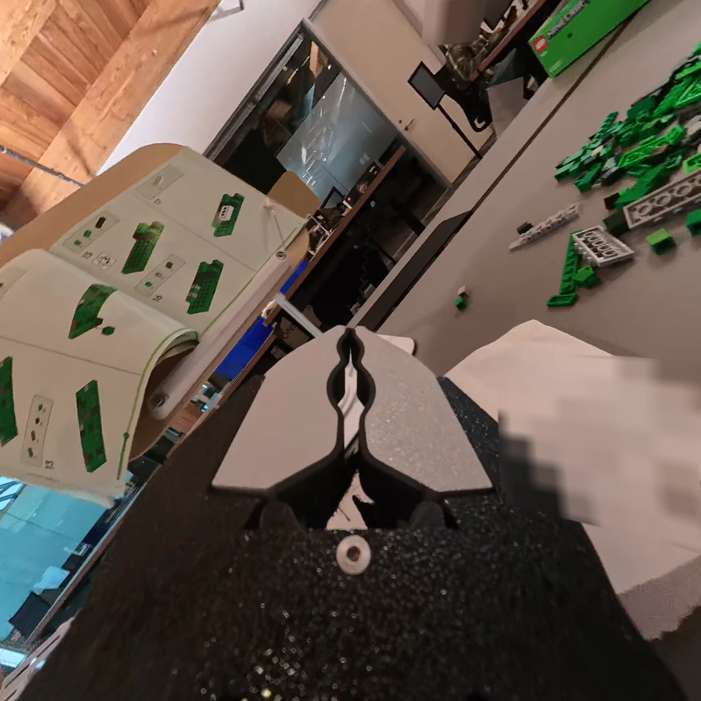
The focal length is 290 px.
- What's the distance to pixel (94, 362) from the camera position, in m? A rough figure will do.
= 0.23
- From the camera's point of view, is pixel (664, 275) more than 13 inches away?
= nope
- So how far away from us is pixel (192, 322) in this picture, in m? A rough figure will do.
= 0.30
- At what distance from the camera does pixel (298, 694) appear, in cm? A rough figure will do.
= 4
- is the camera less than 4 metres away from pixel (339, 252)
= yep
